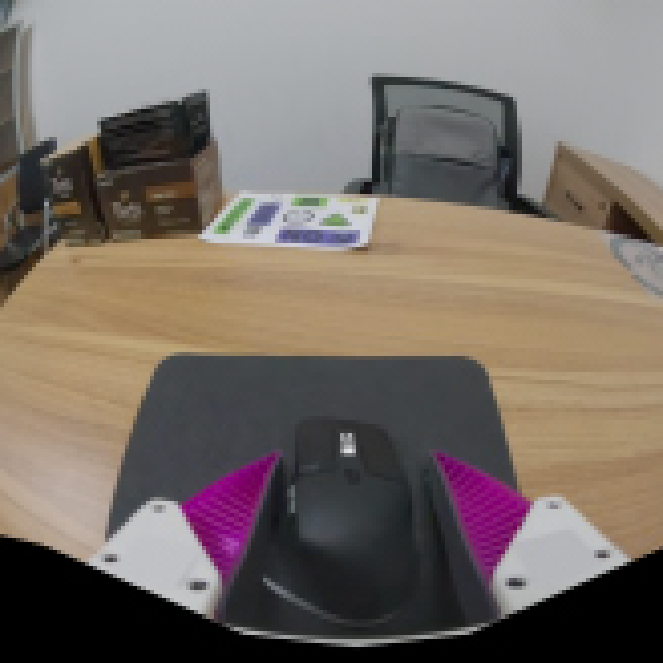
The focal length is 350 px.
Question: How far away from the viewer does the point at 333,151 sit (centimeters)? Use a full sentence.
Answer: The point at 333,151 has a depth from the camera of 145.9 cm.

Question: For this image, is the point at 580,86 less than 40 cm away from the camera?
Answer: No.

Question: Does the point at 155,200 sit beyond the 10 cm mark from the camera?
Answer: Yes.

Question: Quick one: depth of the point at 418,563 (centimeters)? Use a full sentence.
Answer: Looking through the camera, the point at 418,563 is about 15.7 cm away.

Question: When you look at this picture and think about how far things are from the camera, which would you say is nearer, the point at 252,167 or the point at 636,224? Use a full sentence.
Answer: Of the point at 636,224 and the point at 252,167, the one nearer the lens is the point at 636,224.

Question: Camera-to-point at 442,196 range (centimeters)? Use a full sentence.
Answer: The camera is separated from the point at 442,196 by 75.0 cm.

